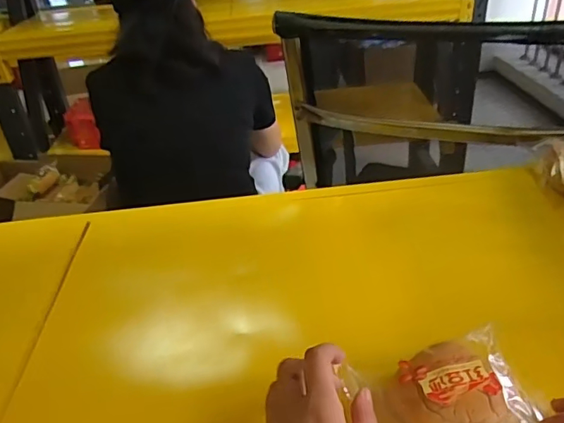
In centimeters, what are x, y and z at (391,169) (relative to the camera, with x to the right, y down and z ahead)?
(29.9, -11.5, 138.4)

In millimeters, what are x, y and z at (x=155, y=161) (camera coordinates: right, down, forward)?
(-259, -101, 1047)

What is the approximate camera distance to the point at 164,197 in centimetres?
106.8

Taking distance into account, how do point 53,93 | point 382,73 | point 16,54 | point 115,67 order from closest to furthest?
1. point 115,67
2. point 16,54
3. point 53,93
4. point 382,73

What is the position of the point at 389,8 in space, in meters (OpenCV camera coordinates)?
(0.344, -0.644, 1.640)

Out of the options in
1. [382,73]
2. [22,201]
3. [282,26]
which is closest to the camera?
[282,26]

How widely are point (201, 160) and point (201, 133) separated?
0.056 metres

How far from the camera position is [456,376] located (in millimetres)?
339

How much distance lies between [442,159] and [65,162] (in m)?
1.241

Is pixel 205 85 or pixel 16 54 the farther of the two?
pixel 16 54

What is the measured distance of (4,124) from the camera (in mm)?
1522

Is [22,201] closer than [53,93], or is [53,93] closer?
[22,201]

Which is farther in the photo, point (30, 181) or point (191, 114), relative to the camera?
point (30, 181)

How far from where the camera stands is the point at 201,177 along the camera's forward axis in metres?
1.077

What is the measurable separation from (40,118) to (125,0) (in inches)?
32.53

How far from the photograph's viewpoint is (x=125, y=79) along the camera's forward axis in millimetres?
999

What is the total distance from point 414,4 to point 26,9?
122.2cm

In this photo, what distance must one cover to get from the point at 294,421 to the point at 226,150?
828mm

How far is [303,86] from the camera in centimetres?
75.6

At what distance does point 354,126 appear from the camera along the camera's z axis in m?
0.722

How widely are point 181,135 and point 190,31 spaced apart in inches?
8.13

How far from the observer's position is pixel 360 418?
1.082 ft

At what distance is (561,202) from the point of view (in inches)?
22.05
